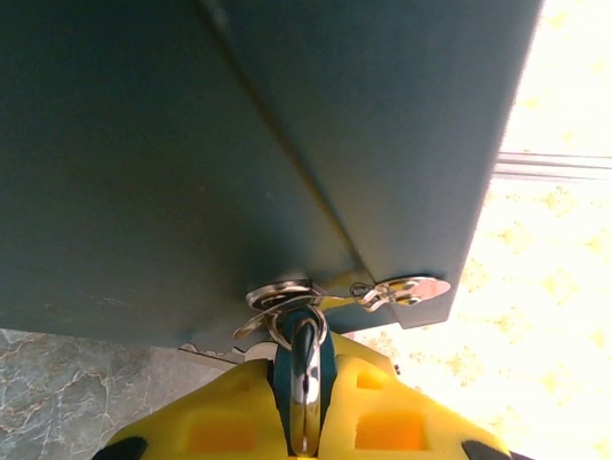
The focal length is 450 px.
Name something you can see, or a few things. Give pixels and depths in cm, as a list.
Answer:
- small teal-blue padlock (280,380): 8.2 cm
- silver clasp (405,288): 8.8 cm
- chrome shackle (304,399): 7.4 cm

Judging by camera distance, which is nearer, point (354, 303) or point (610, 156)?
point (354, 303)

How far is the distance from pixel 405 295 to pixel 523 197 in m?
0.740

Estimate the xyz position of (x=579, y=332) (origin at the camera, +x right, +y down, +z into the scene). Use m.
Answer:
(0.388, 0.145, 0.644)

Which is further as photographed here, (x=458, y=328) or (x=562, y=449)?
(x=458, y=328)

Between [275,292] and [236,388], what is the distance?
1.8cm

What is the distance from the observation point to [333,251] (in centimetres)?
7.1

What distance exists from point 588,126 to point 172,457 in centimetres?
76.8

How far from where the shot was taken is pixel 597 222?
2.299 feet

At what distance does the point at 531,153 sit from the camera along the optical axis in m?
0.745

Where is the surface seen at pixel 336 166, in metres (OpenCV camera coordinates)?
(0.003, -0.007, 0.051)

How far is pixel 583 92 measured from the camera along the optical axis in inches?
23.96

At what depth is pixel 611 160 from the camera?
0.708 m

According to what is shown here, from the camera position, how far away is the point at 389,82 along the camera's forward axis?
41mm

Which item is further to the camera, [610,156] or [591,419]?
[610,156]

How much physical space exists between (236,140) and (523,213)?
77.9 centimetres

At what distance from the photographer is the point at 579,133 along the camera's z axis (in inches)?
26.84

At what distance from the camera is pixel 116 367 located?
0.166 meters
